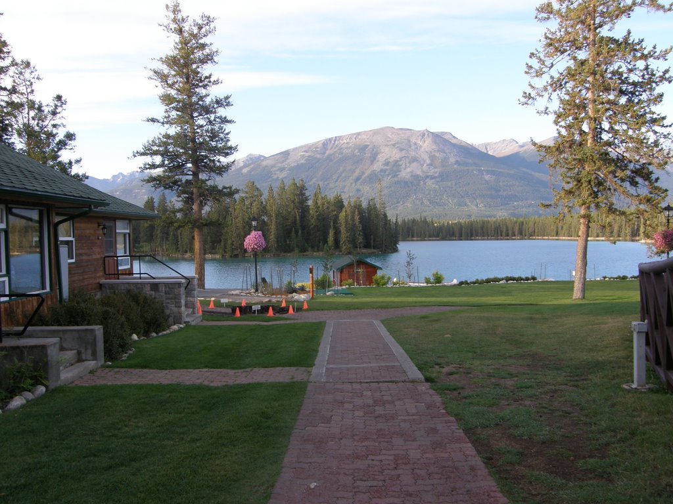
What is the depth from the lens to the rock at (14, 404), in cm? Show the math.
Opposite edges: (5, 410), (24, 397)
True size parallel to the image plane ≈ 26.1 cm
Size in pixels = √((24 − 5)² + (410 − 397)²) = 23 px
Focal length ≈ 550 px
Distance = focal length × true size / size in pixels = 550 × 26.1 / 23 = 624.1 cm
